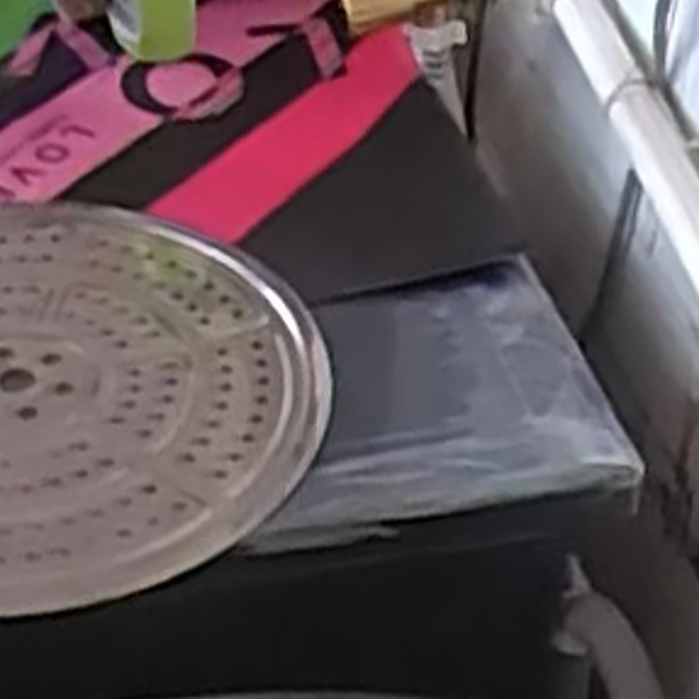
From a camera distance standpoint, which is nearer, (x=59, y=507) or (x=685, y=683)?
(x=59, y=507)

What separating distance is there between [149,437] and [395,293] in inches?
6.18

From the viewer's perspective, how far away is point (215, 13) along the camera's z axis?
38.70 inches

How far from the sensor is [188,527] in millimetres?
667

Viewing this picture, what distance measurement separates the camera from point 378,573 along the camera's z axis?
71.3 centimetres

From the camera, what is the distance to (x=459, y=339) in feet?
2.547

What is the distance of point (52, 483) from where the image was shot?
68.2 centimetres

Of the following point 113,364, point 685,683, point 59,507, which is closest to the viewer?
point 59,507

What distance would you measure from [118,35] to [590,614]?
17.21 inches

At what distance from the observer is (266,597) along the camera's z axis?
2.291ft

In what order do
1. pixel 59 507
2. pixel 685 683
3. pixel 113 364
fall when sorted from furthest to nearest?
pixel 685 683, pixel 113 364, pixel 59 507

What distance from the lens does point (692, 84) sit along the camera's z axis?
0.768 m

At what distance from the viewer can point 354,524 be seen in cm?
68.3

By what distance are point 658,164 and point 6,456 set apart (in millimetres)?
333

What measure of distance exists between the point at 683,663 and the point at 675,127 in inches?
11.64

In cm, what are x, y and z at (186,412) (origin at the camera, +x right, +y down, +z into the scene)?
(-7.4, 2.9, 72.2)

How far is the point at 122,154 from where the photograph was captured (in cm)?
86.4

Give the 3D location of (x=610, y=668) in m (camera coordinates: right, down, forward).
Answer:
(0.124, 0.152, 0.766)

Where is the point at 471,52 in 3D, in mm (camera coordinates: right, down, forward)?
(68, -167, 899)

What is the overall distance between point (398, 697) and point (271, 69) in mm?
384

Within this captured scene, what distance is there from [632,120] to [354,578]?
261mm

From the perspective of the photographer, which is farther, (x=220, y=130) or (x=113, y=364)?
(x=220, y=130)
